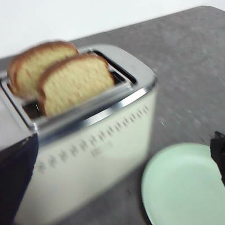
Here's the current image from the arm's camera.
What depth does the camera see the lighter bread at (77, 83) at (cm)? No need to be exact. The lighter bread at (77, 83) sits about 33 cm away.
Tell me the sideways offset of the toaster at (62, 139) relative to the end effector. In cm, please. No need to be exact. Roughly 7 cm left for the toaster at (62, 139).
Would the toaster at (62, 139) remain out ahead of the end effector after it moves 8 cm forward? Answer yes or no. Yes.
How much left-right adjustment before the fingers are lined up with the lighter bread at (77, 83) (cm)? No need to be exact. 6 cm left, approximately.
